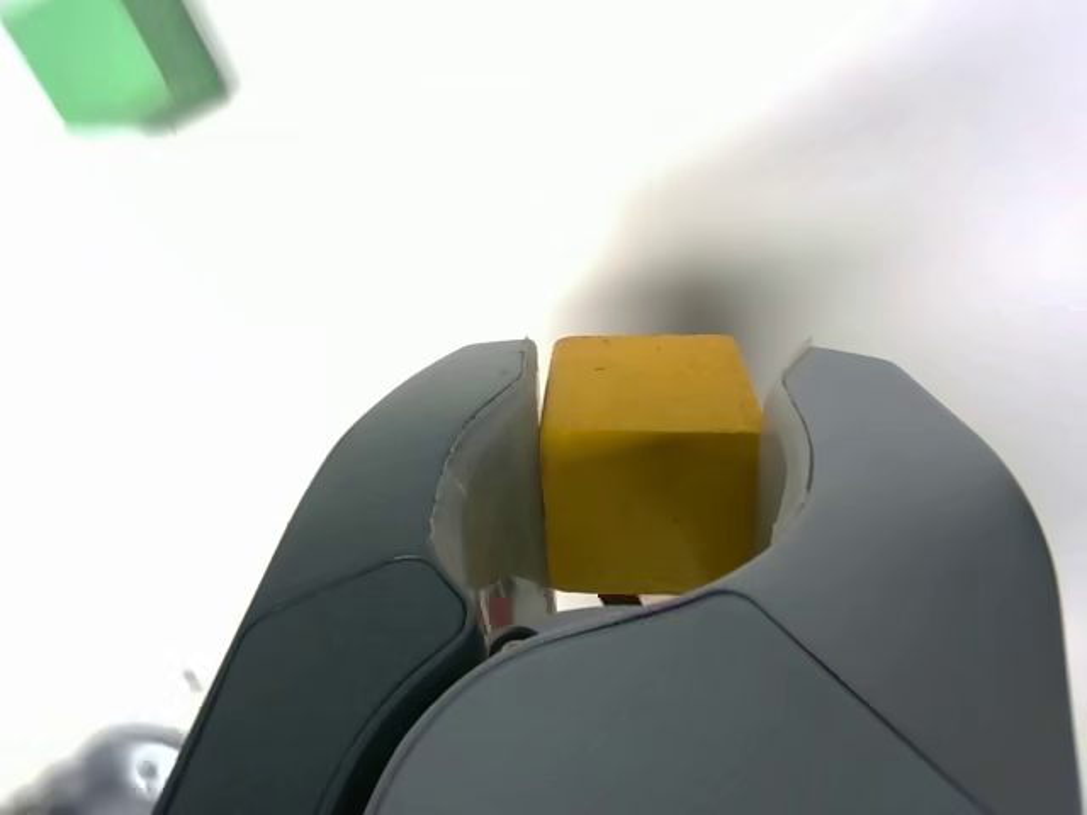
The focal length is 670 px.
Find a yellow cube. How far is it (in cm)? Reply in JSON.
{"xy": [666, 496], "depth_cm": 11.2}
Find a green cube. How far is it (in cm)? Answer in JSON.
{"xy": [111, 60], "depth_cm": 21.0}
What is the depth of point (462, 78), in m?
0.242
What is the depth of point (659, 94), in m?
0.240
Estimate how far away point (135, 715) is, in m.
0.383
